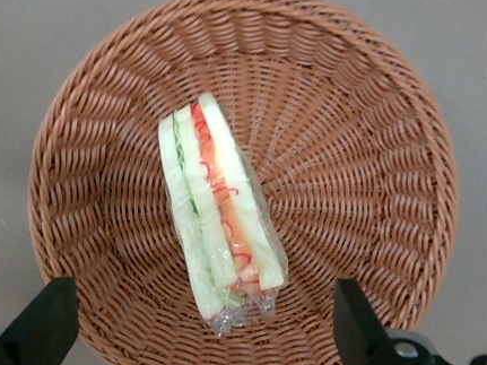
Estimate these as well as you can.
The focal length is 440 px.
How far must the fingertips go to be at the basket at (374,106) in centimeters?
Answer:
21.0 centimetres
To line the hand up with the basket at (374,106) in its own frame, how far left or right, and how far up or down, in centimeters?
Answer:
right 11.1 centimetres / up 5.4 centimetres
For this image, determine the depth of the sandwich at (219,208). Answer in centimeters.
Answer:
25.0 centimetres
